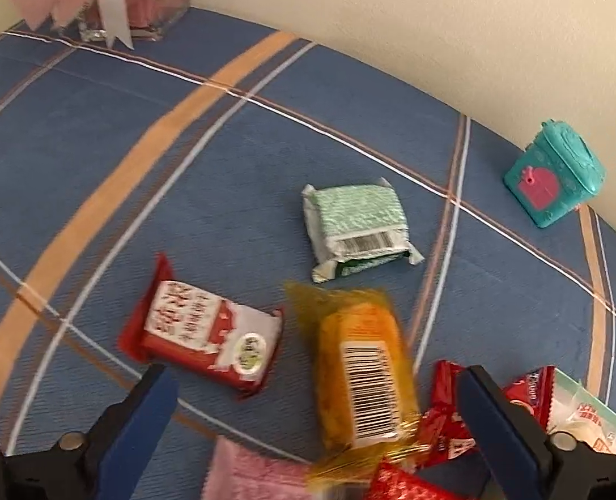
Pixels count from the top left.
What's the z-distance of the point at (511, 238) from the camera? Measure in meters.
0.277 m.
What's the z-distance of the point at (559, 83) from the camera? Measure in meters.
0.304 m.
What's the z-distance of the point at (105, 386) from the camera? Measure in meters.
0.155 m.
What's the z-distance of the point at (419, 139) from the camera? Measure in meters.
0.306 m.
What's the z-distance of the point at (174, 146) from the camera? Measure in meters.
0.237 m.
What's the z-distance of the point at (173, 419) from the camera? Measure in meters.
0.157 m.
